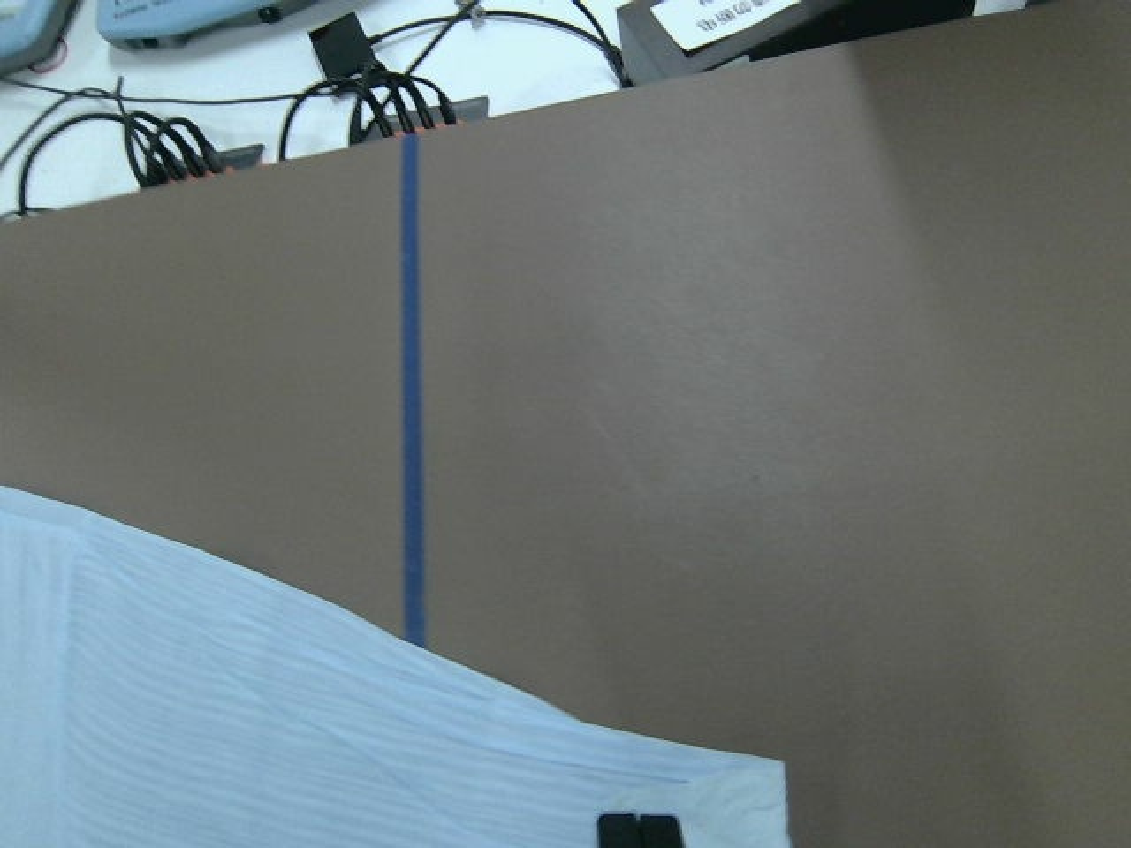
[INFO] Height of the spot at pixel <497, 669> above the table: 0 cm
